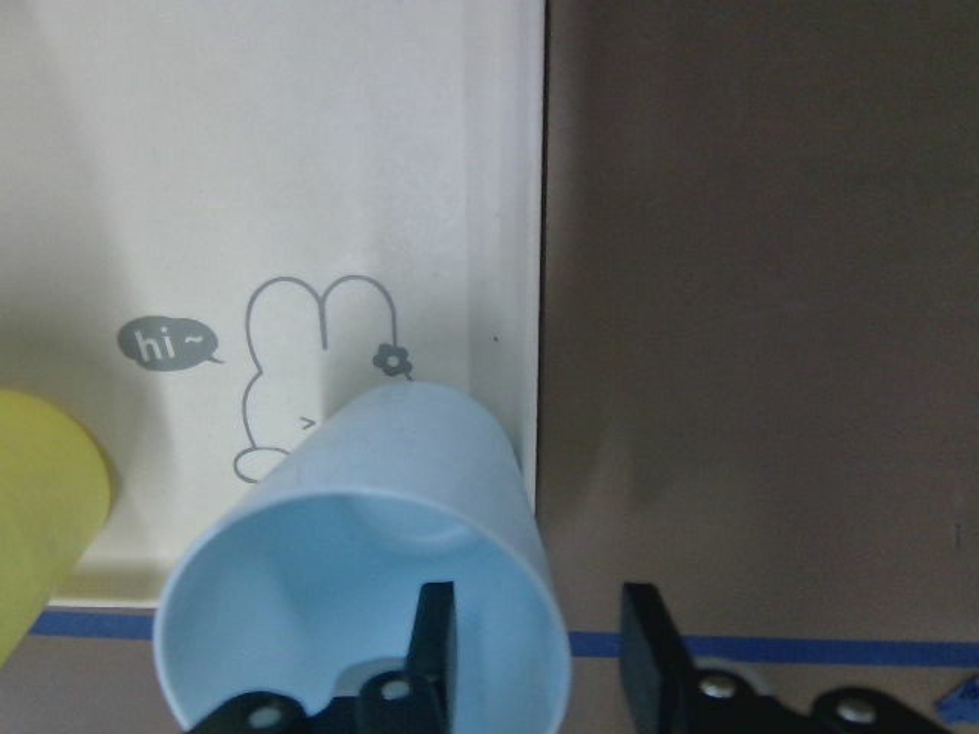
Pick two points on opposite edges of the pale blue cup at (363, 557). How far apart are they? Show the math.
Actual size ≈ 6.5 cm
Edges: (185, 557), (545, 557)
Apparent size = 545 - 185 = 360 px
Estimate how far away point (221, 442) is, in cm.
20.9
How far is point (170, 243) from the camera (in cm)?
19.0
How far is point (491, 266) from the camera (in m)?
0.19
